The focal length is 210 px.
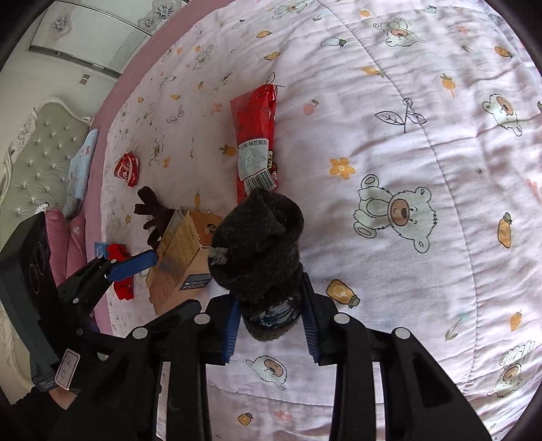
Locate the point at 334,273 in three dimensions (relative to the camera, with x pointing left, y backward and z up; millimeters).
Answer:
(-42, -131, -30)

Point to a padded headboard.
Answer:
(40, 163)

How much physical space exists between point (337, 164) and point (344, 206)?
0.030 metres

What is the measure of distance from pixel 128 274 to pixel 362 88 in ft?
0.884

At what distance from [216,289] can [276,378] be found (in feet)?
0.315

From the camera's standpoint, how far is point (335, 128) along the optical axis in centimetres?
13.6

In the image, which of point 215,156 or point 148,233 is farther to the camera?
point 148,233

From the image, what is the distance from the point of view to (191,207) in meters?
0.210

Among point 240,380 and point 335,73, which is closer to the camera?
point 335,73

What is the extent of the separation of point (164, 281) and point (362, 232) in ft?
0.565

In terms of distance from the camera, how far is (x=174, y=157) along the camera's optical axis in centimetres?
24.4

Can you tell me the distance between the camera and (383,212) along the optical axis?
0.117 meters

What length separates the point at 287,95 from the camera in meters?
0.158

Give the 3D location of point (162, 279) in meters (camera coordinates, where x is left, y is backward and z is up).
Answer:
(0.103, -0.176, -0.050)

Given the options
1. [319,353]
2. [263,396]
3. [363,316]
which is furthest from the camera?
[263,396]

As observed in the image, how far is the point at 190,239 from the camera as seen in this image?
0.477ft

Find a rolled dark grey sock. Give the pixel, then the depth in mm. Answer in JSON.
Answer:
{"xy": [261, 244], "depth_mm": 93}

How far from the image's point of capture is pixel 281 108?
15.9cm

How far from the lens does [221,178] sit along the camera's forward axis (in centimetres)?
18.3
